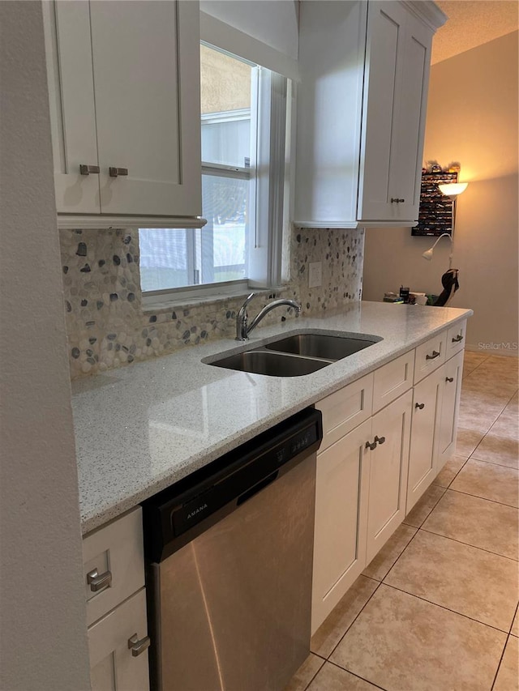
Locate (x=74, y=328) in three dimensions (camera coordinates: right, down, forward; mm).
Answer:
(-548, -50, 1604)

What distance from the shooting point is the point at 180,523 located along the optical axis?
41.2 inches

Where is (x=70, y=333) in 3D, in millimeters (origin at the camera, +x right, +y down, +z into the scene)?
(-553, -36, 1583)

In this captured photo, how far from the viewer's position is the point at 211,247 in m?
2.32

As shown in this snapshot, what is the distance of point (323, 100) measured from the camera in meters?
2.42

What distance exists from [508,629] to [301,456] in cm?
118

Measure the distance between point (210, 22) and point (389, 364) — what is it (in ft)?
4.47

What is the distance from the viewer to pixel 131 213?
1.33 m

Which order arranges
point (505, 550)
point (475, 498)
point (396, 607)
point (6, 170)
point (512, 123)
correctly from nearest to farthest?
point (6, 170) → point (396, 607) → point (505, 550) → point (475, 498) → point (512, 123)

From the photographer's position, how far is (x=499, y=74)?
5441 millimetres

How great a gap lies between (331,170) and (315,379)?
1.25 m

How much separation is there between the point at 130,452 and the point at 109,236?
0.82 m

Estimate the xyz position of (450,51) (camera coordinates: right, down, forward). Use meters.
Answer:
(1.93, -2.98, 5.48)

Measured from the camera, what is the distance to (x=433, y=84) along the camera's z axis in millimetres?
5777

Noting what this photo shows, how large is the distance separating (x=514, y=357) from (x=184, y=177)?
5.23 m

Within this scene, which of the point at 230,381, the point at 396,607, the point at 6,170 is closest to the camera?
the point at 6,170

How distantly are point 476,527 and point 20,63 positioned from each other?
107 inches

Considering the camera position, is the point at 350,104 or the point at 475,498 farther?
the point at 475,498

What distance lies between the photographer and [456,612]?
6.68 ft

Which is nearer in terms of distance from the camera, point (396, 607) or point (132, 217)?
point (132, 217)

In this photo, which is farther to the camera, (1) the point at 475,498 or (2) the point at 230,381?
(1) the point at 475,498

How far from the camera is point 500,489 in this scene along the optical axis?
117 inches

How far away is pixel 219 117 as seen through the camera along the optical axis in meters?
2.24
